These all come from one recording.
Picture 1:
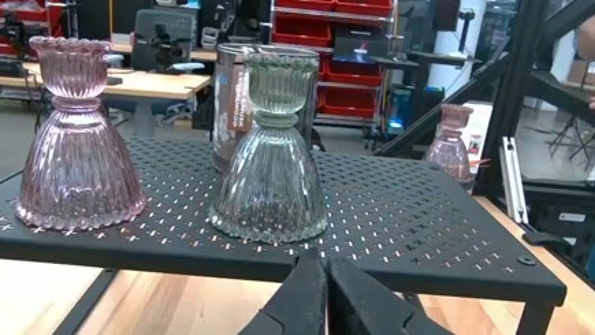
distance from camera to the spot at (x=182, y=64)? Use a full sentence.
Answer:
The spot at (x=182, y=64) sits 258 cm from the camera.
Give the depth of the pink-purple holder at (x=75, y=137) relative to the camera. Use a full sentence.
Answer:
The z-distance from the camera to the pink-purple holder at (x=75, y=137) is 22 cm.
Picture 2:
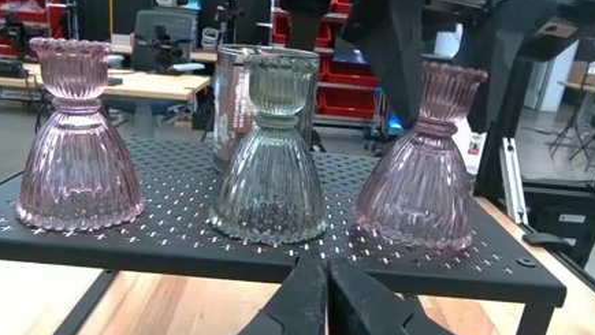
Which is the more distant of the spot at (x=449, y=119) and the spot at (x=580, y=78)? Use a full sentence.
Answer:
Comparing the spot at (x=580, y=78) and the spot at (x=449, y=119), the more distant object is the spot at (x=580, y=78).
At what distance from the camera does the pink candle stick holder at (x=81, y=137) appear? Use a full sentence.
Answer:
The pink candle stick holder at (x=81, y=137) lies at roughly 22 cm from the camera.
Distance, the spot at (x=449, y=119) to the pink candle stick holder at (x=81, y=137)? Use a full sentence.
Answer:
The 3D distance between the spot at (x=449, y=119) and the pink candle stick holder at (x=81, y=137) comes to 19 cm.
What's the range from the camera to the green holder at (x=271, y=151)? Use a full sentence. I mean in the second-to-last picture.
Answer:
From where the picture was taken, the green holder at (x=271, y=151) is about 23 cm away.
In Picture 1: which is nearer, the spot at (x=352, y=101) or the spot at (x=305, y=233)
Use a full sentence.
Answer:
For the spot at (x=352, y=101) versus the spot at (x=305, y=233), closer to the camera is the spot at (x=305, y=233).
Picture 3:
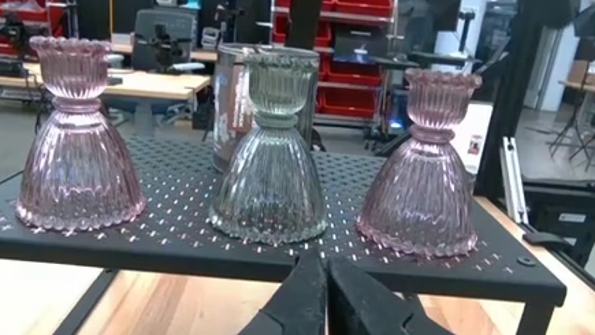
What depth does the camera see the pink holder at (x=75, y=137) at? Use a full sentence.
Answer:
The pink holder at (x=75, y=137) sits 22 cm from the camera.
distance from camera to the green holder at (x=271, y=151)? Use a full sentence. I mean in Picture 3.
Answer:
The green holder at (x=271, y=151) appears at a camera distance of 23 cm.
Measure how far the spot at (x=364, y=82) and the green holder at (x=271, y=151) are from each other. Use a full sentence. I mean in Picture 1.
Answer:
The spot at (x=364, y=82) and the green holder at (x=271, y=151) are 397 cm apart.
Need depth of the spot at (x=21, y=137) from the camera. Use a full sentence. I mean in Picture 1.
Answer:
Looking through the camera, the spot at (x=21, y=137) is about 355 cm away.
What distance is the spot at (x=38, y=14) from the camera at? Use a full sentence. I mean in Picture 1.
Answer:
The camera depth at the spot at (x=38, y=14) is 365 cm.
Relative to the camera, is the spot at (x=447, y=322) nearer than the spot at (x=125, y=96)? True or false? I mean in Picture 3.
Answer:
True
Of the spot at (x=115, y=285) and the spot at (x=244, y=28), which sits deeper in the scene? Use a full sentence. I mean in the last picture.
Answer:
Given the spot at (x=115, y=285) and the spot at (x=244, y=28), the farther one from the lens is the spot at (x=244, y=28).
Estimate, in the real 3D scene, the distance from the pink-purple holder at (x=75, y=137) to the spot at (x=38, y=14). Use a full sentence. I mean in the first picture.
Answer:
The straight-line distance between the pink-purple holder at (x=75, y=137) and the spot at (x=38, y=14) is 415 cm.
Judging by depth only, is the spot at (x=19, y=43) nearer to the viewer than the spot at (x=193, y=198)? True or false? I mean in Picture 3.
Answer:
False
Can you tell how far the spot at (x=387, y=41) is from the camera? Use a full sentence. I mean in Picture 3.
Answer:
Judging by eye, the spot at (x=387, y=41) is 385 cm from the camera.
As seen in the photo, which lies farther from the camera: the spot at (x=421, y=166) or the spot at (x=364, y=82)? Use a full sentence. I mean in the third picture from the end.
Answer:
Comparing how far the spot at (x=421, y=166) and the spot at (x=364, y=82) are from the camera, the farther is the spot at (x=364, y=82).
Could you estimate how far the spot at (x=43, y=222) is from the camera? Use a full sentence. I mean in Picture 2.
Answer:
The spot at (x=43, y=222) has a depth from the camera of 21 cm.
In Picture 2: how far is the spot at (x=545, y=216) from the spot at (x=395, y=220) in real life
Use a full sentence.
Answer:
A straight line from the spot at (x=395, y=220) to the spot at (x=545, y=216) would be 66 cm long.
